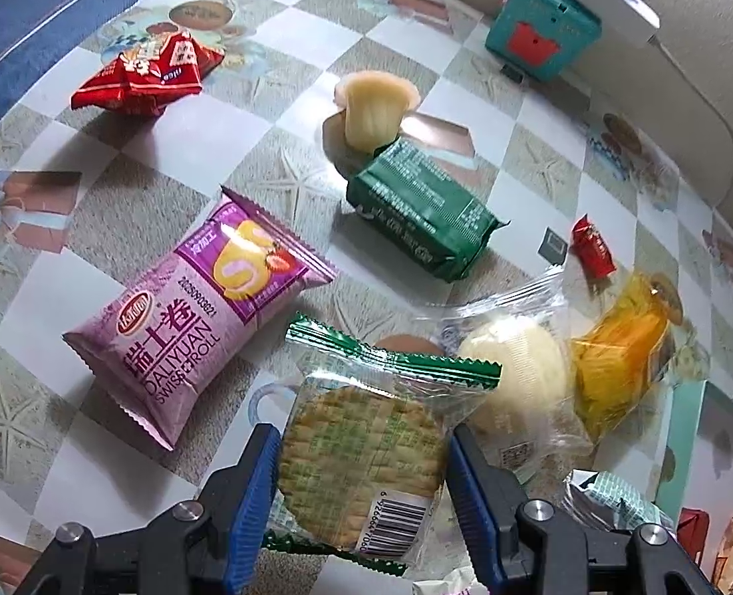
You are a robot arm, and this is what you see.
I want to know how far the cracker pack at (360, 464) is from the camera. No need to be exact.
Answer:
11cm.
Estimate the distance between the camera and the purple roll at (200, 325). No need to be exact.
Answer:
14cm.
Length of the straight line joining the cracker pack at (360, 464) and the purple roll at (200, 325)? No need to be exact.
Answer:
8cm.
How far back from the lens is the table at (26, 245)? No need to be exact.
Answer:
16cm.
Work out how far the surface at (354, 550) is from the camera's viewpoint. No need to be exact.
Answer:
10cm.
Give me the depth of the surface at (236, 338). No need to be exact.
Answer:
15cm.
Report the point-to-point distance between the surface at (561, 80) and the surface at (354, 550). No need to be exact.
Answer:
42cm.
distance from camera to the surface at (561, 80)? No need to be exact.
Answer:
33cm.
